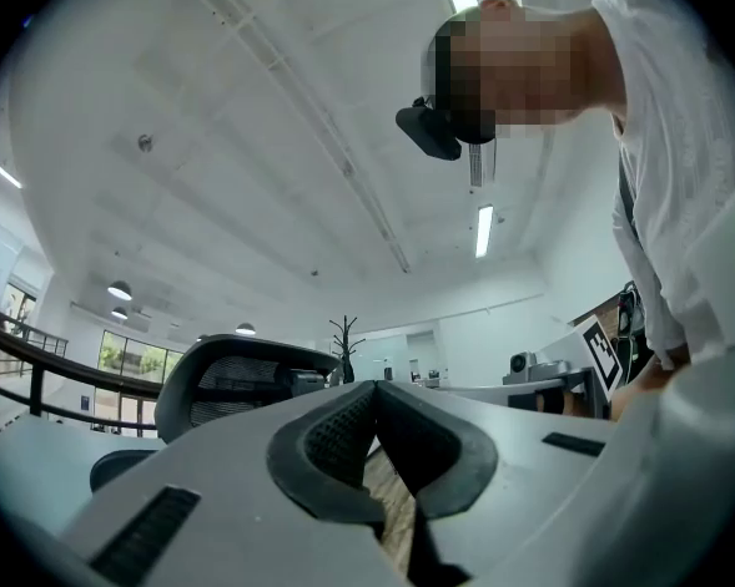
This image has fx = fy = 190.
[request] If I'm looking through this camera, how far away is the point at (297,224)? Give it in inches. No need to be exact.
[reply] 123 inches
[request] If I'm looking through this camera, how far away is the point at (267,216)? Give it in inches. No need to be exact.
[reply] 113 inches
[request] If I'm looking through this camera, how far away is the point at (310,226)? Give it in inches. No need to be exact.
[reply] 125 inches
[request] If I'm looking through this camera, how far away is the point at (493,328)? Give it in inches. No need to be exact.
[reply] 137 inches
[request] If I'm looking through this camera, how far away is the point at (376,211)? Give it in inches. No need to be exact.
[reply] 112 inches
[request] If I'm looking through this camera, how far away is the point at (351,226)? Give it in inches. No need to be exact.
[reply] 129 inches
